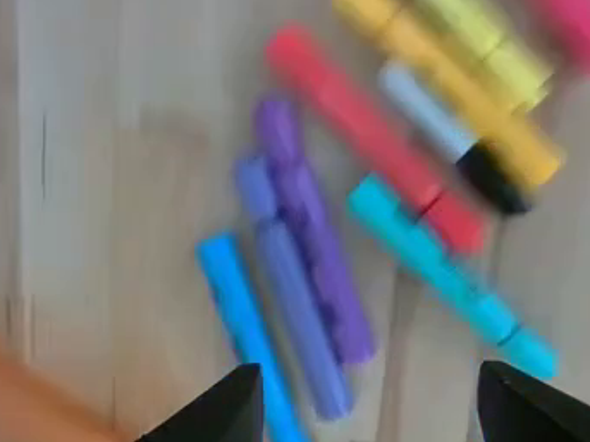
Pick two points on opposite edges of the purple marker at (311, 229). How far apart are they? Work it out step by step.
True size ≈ 12.2 cm
Edge pixels: (265, 97), (358, 361)
Apparent size = √((358 - 265)² + (361 - 97)²) = 280 px
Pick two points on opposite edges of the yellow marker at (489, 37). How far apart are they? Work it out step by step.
True size ≈ 1.8 cm
Edge pixels: (468, 56), (505, 25)
Apparent size = √((505 - 468)² + (56 - 25)²) = 48 px
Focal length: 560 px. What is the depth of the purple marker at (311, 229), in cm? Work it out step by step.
Distance = focal length · true size / apparent size = 560 · 12.2 / 280 = 24.4 cm
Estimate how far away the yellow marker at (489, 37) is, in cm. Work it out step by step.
Distance = focal length · true size / apparent size = 560 · 1.8 / 48 = 21.0 cm
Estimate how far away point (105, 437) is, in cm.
27.1
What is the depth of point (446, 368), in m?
0.266
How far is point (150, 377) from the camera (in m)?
0.274
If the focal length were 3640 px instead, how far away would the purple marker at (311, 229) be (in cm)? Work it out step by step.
Distance = focal length · true size / apparent size = 3640 · 12.2 / 280 = 158.6 cm
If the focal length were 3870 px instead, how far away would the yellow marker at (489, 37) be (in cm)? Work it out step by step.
Distance = focal length · true size / apparent size = 3870 · 1.8 / 48 = 145.1 cm
